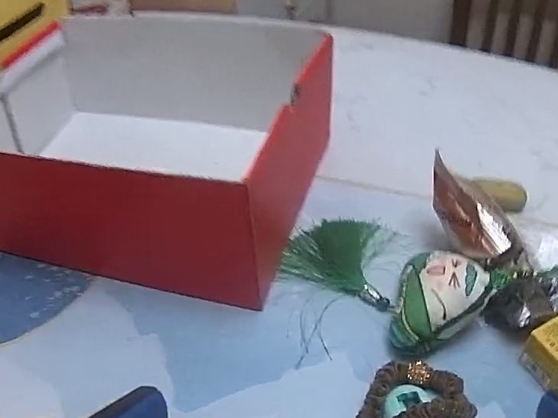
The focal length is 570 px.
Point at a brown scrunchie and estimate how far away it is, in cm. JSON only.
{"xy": [450, 406], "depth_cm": 29.5}
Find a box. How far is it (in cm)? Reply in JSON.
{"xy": [152, 151], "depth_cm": 50.0}
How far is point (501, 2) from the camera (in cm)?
114.3
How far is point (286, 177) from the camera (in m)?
0.392
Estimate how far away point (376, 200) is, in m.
0.470
